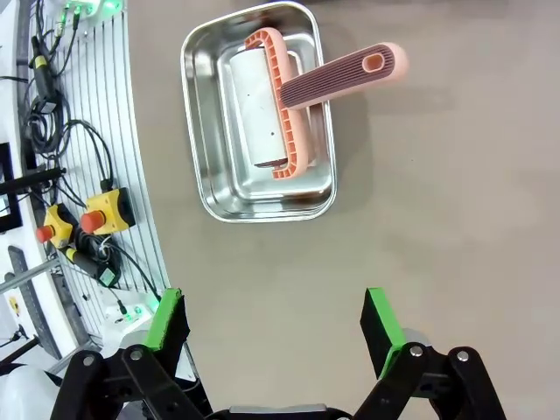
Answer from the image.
[request] Between the cleaning roller at pixel (259,115) and the surface at (151,23), which is at greater depth?
[reply] surface at (151,23)
[request] As seen in the photo, which lies farther from the camera: the surface at (195,150) or the surface at (377,332)?
[reply] surface at (195,150)
[request] Camera-to-steel pan at pixel (199,131) range? (in centimetres) Number only.
[reply] 28.2
[request] Which object, the surface at (66,318) or the surface at (65,64), has more distance to the camera?
[reply] surface at (66,318)
[request] Need depth of the surface at (360,255) from the camera. (in centimetres) Number only.
[reply] 31.5
